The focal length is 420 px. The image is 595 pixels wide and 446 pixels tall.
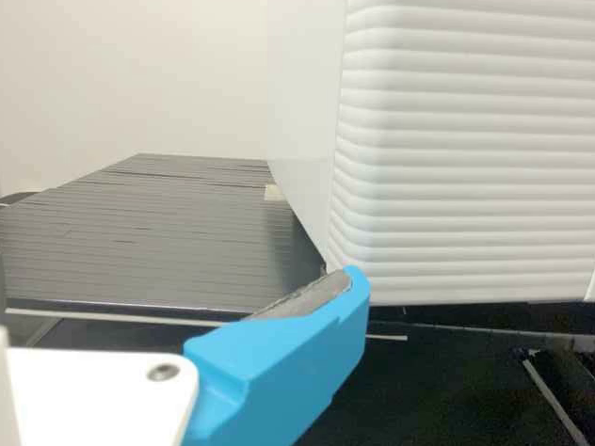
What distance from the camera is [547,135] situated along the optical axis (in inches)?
7.51

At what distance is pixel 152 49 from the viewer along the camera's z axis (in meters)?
0.885

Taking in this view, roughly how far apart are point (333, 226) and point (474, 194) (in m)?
0.072

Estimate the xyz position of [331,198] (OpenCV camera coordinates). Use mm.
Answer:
(19, -14, 231)

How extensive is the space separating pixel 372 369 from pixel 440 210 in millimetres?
331

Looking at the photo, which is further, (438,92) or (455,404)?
(455,404)

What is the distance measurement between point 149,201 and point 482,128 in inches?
17.77

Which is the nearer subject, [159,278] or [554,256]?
[554,256]

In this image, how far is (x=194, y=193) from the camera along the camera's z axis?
60.4cm

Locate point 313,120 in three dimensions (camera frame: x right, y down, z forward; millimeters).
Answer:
(11, -66, 276)

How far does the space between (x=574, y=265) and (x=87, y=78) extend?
3.166ft

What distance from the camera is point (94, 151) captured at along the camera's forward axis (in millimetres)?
958

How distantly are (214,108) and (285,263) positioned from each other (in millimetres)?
643

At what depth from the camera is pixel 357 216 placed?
199 millimetres

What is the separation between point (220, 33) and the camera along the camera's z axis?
2.857 feet

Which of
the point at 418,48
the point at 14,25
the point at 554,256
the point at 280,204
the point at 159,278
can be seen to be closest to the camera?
the point at 418,48

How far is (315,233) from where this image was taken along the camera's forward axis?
0.919 ft

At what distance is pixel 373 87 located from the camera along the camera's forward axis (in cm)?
17.9

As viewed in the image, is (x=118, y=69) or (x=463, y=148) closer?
(x=463, y=148)

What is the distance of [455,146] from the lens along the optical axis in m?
0.189

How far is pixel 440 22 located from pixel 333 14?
0.210 ft

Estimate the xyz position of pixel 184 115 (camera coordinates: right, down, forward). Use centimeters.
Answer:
(-24.7, -23.5, 92.6)

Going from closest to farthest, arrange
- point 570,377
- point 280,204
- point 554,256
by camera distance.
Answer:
point 554,256 → point 570,377 → point 280,204
